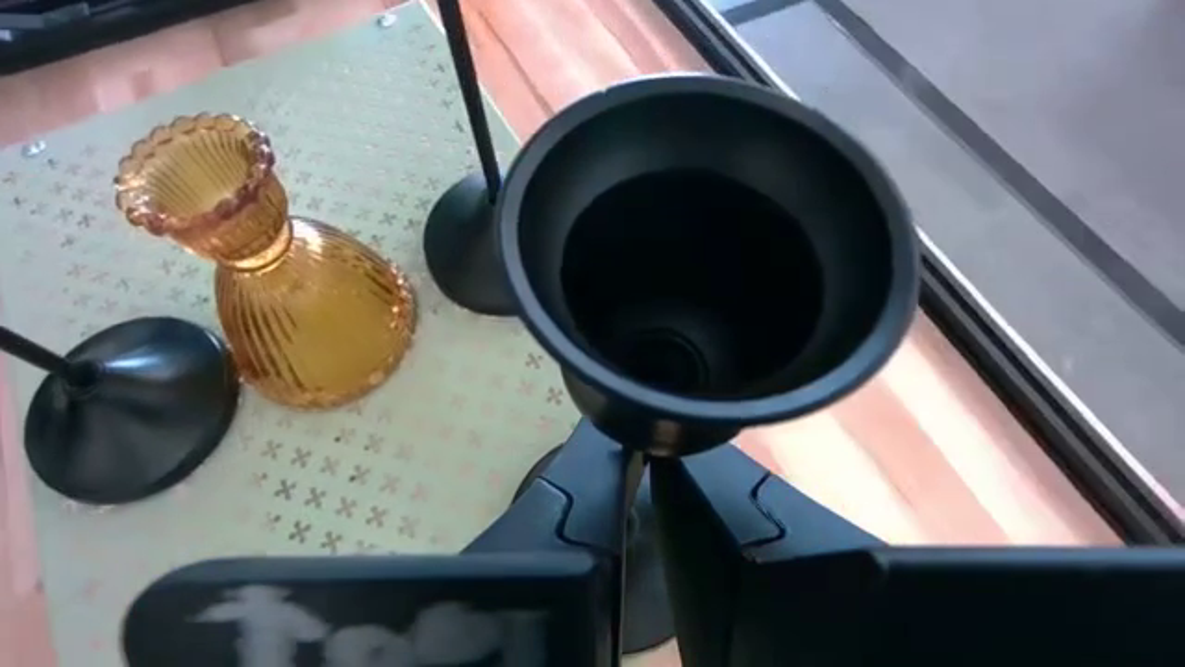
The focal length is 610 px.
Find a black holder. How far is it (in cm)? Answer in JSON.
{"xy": [134, 404], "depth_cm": 19.6}
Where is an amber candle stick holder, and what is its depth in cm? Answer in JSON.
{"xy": [315, 299], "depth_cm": 19.6}
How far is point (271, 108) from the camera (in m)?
0.28
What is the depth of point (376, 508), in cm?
20.1
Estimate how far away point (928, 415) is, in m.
0.35
